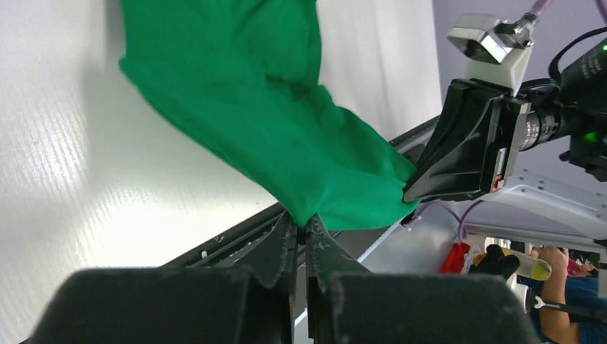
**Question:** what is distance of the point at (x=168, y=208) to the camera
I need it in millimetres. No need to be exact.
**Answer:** About 257 millimeters

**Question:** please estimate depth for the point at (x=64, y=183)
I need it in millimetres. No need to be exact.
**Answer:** About 206 millimeters

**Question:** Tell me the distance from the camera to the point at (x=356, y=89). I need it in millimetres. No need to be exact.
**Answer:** About 456 millimeters

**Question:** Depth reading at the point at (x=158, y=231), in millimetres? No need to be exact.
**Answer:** About 251 millimeters

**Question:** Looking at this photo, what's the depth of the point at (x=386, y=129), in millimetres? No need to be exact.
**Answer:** About 525 millimeters

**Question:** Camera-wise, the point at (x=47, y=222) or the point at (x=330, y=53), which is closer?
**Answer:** The point at (x=47, y=222)

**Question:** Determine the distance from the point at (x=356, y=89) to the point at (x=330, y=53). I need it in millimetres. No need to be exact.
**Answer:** About 75 millimeters

